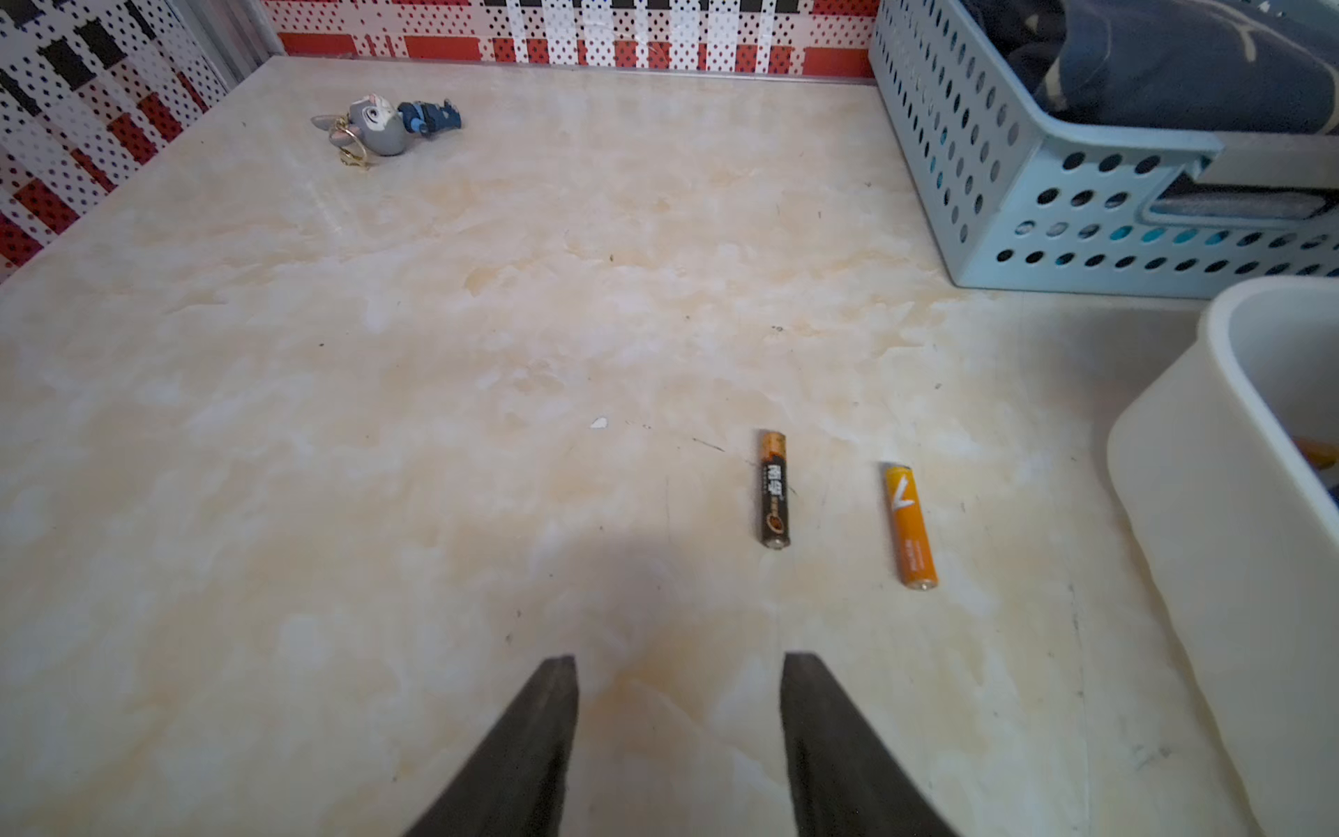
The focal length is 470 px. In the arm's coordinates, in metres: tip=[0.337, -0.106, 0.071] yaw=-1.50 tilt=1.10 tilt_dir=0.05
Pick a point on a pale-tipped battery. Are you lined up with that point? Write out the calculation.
Pale-tipped battery: pixel (774, 527)
Spot straight below the gripper: (672, 715)
Gap right in the image ≈ 0.038 m
Gap up in the image ≈ 0.054 m
Image right, in the arm's axes = (cos(yaw), sin(yaw)) = (cos(-1.50), sin(-1.50)) = (0.071, -0.997)
Image up, in the arm's axes = (-sin(yaw), cos(yaw)) = (0.997, 0.071)
Move = gap right × image right + gap up × image up = 0.038 × (0.071, -0.997) + 0.054 × (0.997, 0.071) = (0.057, -0.034) m
Target = tip + move = (0.337, -0.106) + (0.057, -0.034) = (0.394, -0.140) m
Distance to move = √(0.057² + (-0.034)²) = 0.066 m
Lined up (within 0.02 m)? 0.066 ≥ 0.02, so no
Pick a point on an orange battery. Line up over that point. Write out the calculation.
Orange battery: pixel (904, 501)
Spot straight below the gripper: (672, 715)
Gap right in the image ≈ 0.089 m
Gap up in the image ≈ 0.064 m
Image right, in the arm's axes = (cos(yaw), sin(yaw)) = (cos(-1.50), sin(-1.50)) = (0.071, -0.997)
Image up, in the arm's axes = (-sin(yaw), cos(yaw)) = (0.997, 0.071)
Move = gap right × image right + gap up × image up = 0.089 × (0.071, -0.997) + 0.064 × (0.997, 0.071) = (0.070, -0.084) m
Target = tip + move = (0.337, -0.106) + (0.070, -0.084) = (0.407, -0.190) m
Distance to move = √(0.070² + (-0.084)²) = 0.109 m
Lined up before moving (within 0.02 m)? 0.109 ≥ 0.02, so no
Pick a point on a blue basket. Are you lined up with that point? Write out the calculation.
Blue basket: pixel (1039, 190)
Spot straight below the gripper: (672, 715)
Gap right in the image ≈ 0.158 m
Gap up in the image ≈ 0.175 m
Image right, in the arm's axes = (cos(yaw), sin(yaw)) = (cos(-1.50), sin(-1.50)) = (0.071, -0.997)
Image up, in the arm's axes = (-sin(yaw), cos(yaw)) = (0.997, 0.071)
Move = gap right × image right + gap up × image up = 0.158 × (0.071, -0.997) + 0.175 × (0.997, 0.071) = (0.186, -0.145) m
Target = tip + move = (0.337, -0.106) + (0.186, -0.145) = (0.523, -0.251) m
Distance to move = √(0.186² + (-0.145)²) = 0.236 m
Lined up (within 0.02 m)? 0.236 ≥ 0.02, so no
